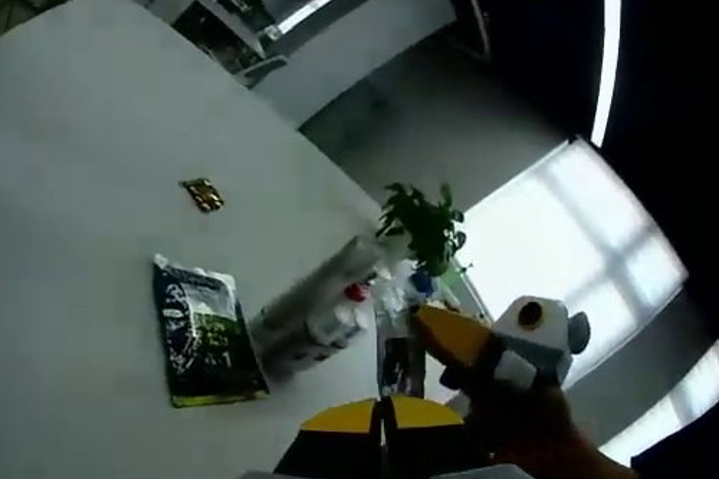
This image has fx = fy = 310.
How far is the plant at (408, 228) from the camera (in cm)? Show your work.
Actual span ~ 30.6 cm
Edges: (380, 228), (458, 230)
Span in pixels = sqrt((458 - 380)**2 + (230 - 228)**2) = 78 px
Depth = focal length * actual span / span in pixels = 310 * 30.6 / 78 = 121.6 cm
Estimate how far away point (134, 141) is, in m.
0.312
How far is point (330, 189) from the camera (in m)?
1.084
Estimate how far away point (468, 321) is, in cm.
16.3
